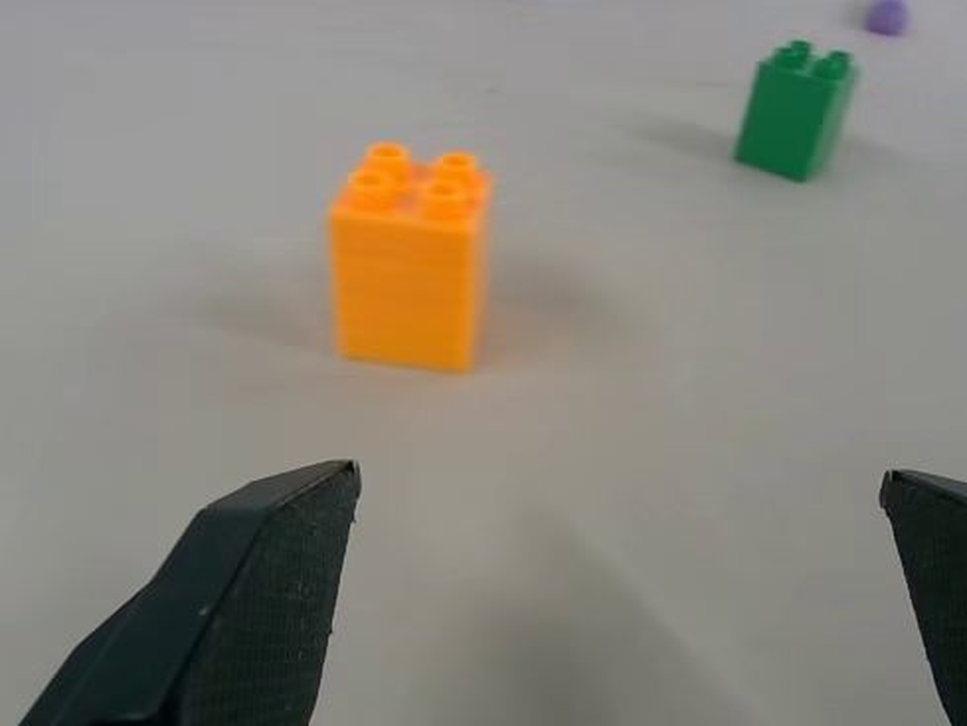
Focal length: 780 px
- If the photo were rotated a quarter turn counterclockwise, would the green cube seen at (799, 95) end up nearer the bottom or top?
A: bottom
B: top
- B
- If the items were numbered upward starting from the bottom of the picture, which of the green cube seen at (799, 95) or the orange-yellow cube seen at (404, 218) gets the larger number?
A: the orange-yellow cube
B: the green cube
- B
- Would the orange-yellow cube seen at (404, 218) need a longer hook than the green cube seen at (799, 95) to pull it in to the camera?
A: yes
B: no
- B
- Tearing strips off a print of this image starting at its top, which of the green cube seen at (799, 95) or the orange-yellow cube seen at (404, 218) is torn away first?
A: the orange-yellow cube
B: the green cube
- B
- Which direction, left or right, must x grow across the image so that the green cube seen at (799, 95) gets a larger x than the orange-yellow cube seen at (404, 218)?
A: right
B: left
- A
